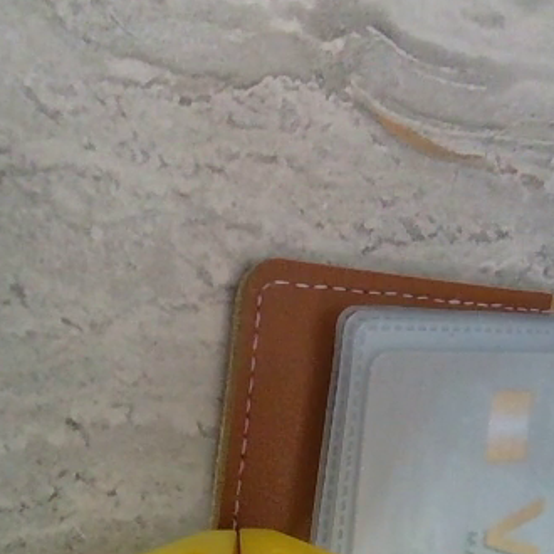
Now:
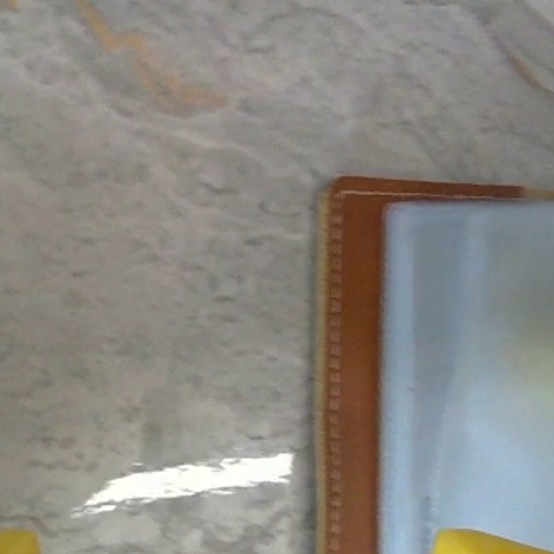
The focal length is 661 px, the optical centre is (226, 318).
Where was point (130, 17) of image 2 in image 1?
out of view
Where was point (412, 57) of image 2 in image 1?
[212, 182]
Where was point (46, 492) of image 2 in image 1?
out of view
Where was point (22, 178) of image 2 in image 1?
out of view
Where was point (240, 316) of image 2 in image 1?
out of view
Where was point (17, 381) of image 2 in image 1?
out of view
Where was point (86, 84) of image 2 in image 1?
out of view
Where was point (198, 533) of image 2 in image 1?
out of view
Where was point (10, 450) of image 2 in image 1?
out of view
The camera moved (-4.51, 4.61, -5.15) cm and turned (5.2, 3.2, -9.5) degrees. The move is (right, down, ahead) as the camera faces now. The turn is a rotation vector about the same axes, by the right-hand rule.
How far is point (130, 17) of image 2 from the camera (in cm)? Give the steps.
In image 1: out of view, so can't triangulate
Depth by eye ≈ 11.4 cm
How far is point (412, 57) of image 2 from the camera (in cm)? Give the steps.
In image 1: (212, 182)
Lens distortion: small
With the camera's turn undone = (212, 182) rotated by (-5.2, -3.2, 9.5) degrees = (193, 240)
Parallax in x = 193 - 412 = -219 px
Pixels from centre = 193 - 226 = -33 px
Depth = (focal length * move right - pixels from centre * move ahead) / parallax = (661 * (-4.51) - (-33) * (-5.15)) / (-219) = (-2981.11 - 169.95) / (-219) = -3151.06 / (-219) = 14.4 cm
